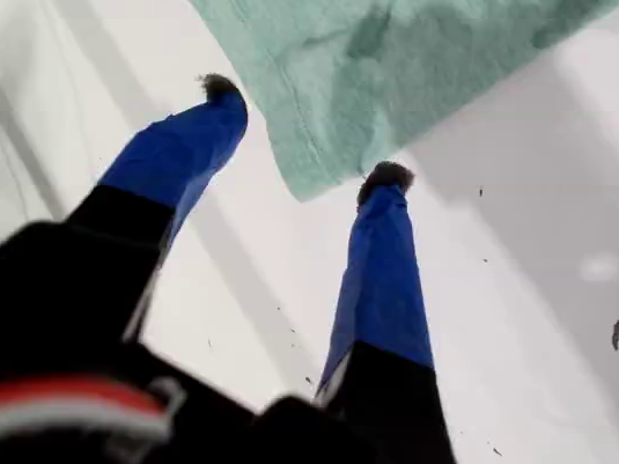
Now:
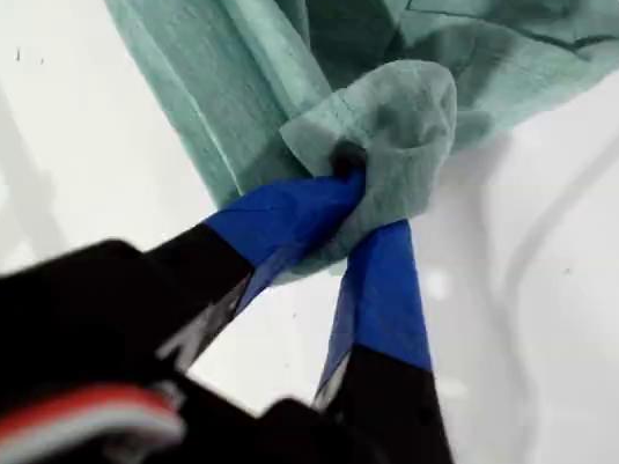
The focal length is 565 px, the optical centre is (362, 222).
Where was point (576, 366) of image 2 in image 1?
out of view
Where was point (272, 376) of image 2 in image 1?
[475, 345]
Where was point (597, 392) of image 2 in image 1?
out of view
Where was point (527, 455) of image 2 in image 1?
out of view
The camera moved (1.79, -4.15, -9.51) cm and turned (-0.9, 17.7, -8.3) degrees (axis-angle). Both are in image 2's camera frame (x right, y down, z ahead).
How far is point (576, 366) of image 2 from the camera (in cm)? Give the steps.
In image 1: out of view, so can't triangulate
Estimated depth ≈ 26.1 cm
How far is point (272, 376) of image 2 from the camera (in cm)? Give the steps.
In image 1: (475, 345)
Lens distortion: small
Without the rotation = (475, 345) rotated by (0.9, -17.7, 8.3) degrees = (281, 337)
Disparity in y = 337 - 376 = -39 px
Pixels from centre = 337 - 222 = 115 px
Depth = (focal length * move down - pixels from centre * move ahead) / disparity = (565 * (-4.15) - 115 * (-9.51)) / (-39) = (-2344.75 - (-1093.65)) / (-39) = -1251.1 / (-39) = 32.1 cm
